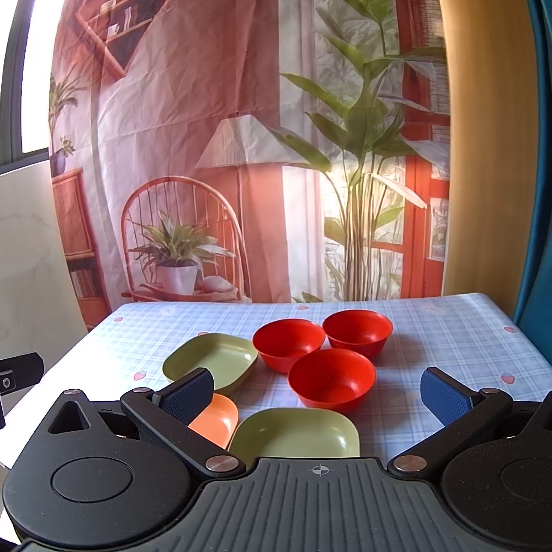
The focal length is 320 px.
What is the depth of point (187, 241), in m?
0.85
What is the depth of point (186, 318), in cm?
71.7
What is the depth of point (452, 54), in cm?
57.2
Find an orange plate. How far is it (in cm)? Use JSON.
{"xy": [216, 423], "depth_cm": 40.6}
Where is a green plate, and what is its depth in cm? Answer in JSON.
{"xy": [287, 431], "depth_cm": 39.7}
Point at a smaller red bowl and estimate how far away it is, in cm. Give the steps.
Location: (359, 330)
Endpoints: (324, 320), (386, 339)
Size in pixels = √((386 − 324)² + (339 − 320)²) = 65 px
Real size ≈ 11.7 cm
Depth = focal length × real size / size in pixels = 320 × 11.7 / 65 = 57.6 cm
